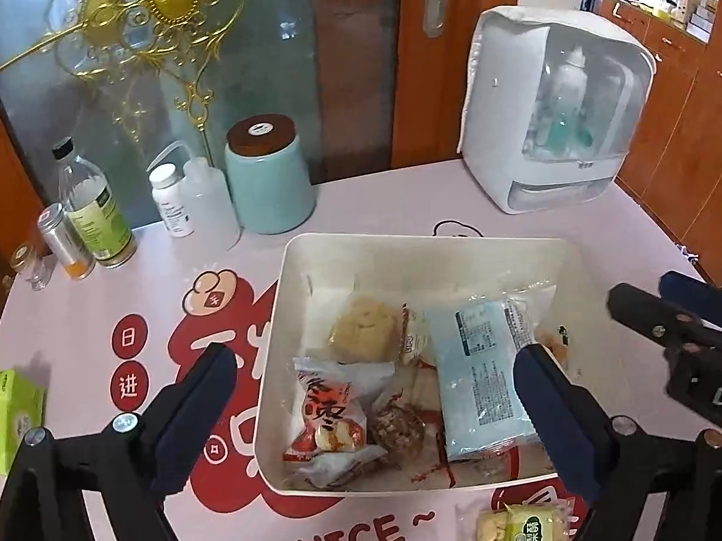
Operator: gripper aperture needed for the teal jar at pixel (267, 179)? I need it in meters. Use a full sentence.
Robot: To grasp the teal jar at pixel (267, 179), the gripper must open about 0.100 m.
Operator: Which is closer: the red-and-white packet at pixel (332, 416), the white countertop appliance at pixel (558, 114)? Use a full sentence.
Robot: Between the red-and-white packet at pixel (332, 416) and the white countertop appliance at pixel (558, 114), the one closer to the camera is the red-and-white packet.
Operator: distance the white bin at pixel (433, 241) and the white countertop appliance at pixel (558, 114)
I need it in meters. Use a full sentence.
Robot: The white bin at pixel (433, 241) and the white countertop appliance at pixel (558, 114) are 0.261 m apart.
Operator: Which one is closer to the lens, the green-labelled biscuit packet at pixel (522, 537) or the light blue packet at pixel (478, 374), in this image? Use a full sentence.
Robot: Between the green-labelled biscuit packet at pixel (522, 537) and the light blue packet at pixel (478, 374), the one that comes first in depth is the green-labelled biscuit packet.
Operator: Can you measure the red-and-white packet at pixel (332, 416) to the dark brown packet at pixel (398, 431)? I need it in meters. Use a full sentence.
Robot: The estimated distance from the dark brown packet at pixel (398, 431) to the red-and-white packet at pixel (332, 416) is 0.058 m.
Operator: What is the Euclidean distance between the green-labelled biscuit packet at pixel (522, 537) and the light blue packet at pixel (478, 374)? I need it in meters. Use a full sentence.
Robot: The Euclidean distance from the green-labelled biscuit packet at pixel (522, 537) to the light blue packet at pixel (478, 374) measures 0.154 m.
